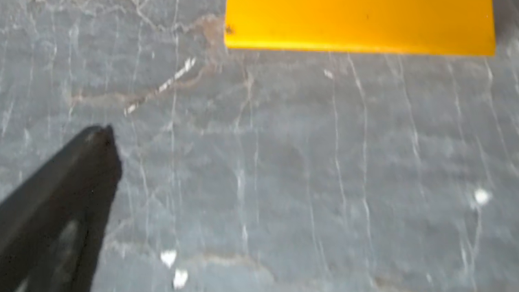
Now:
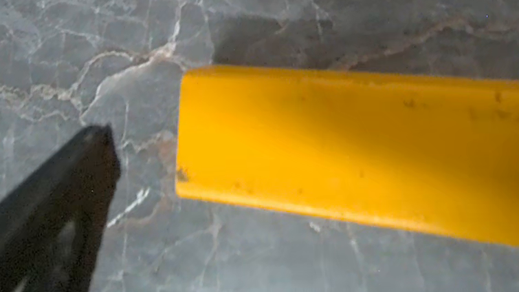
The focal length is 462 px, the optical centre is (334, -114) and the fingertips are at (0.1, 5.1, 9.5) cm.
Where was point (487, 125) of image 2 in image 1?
out of view
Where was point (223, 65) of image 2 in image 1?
out of view
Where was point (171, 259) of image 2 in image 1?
[213, 109]
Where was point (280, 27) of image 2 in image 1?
out of view
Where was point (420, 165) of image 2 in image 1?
[409, 6]
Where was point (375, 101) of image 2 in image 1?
out of view
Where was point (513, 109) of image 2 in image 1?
out of view
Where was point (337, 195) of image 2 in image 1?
[349, 33]
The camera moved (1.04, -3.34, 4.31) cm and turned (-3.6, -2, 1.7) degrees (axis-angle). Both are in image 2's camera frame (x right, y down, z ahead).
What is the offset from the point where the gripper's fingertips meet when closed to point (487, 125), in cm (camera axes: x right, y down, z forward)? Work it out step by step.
In image 1: out of view, so can't triangulate
Depth ≈ 10.2 cm
Right of the camera ≈ 3.4 cm
Down from the camera ≈ 4.9 cm
Offset = (right, down, depth) - fingertips = (3.4, 4.9, 10.2) - (0.1, 5.1, 9.5) = (3.3, -0.2, 0.7) cm
Between the fingers? maybe
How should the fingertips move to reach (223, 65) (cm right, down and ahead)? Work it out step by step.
In image 1: out of view, so can't triangulate
Depth ≈ 13.0 cm
Right of the camera ≈ -3.1 cm
Down from the camera ≈ 4.7 cm
Offset = (right, down, depth) - fingertips = (-3.1, 4.7, 13.0) - (0.1, 5.1, 9.5) = (-3.2, -0.4, 3.5) cm
Between the fingers? no
